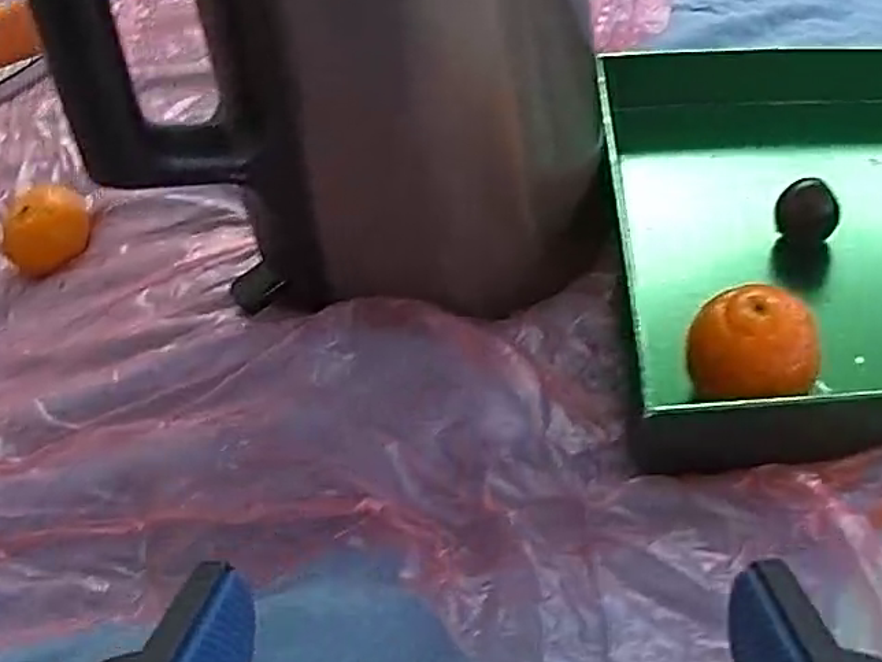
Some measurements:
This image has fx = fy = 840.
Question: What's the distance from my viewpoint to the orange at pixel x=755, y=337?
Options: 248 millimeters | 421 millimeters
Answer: 248 millimeters

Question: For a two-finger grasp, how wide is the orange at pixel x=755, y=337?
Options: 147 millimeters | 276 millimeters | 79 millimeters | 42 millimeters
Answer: 42 millimeters

